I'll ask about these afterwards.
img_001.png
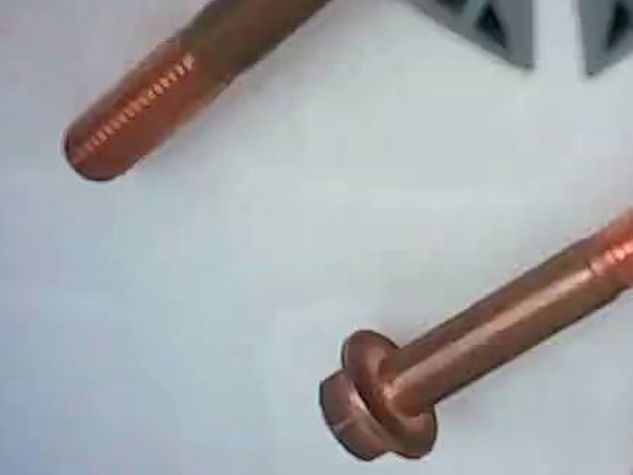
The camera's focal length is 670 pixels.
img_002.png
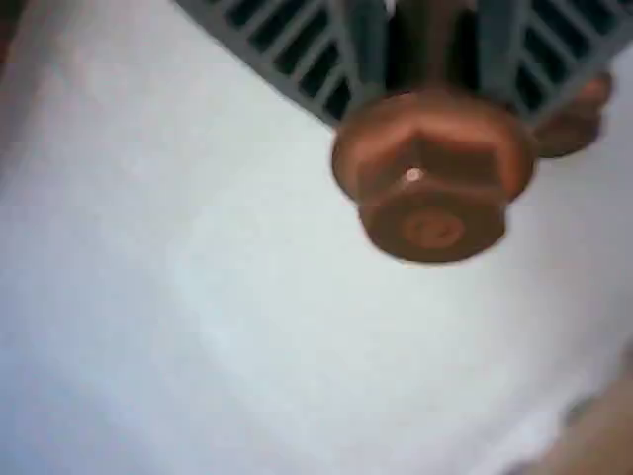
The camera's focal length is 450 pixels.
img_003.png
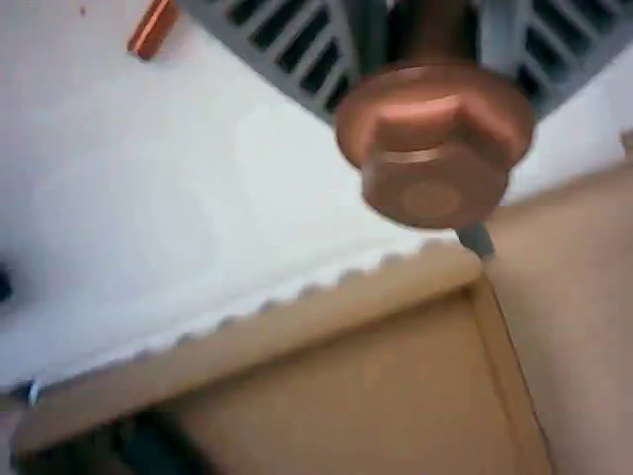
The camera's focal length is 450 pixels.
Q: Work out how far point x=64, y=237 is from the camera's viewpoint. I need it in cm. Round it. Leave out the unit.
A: 33
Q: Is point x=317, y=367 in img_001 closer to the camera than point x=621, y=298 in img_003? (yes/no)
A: yes
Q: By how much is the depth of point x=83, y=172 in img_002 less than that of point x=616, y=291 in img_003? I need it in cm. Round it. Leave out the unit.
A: 14
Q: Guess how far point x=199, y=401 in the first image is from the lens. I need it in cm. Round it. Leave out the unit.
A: 16
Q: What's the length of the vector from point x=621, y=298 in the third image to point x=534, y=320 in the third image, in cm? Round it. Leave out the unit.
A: 6
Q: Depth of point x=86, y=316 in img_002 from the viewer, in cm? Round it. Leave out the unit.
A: 18
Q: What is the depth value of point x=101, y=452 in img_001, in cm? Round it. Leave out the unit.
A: 15
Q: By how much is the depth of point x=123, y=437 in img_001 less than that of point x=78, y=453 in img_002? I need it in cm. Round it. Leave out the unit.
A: 5
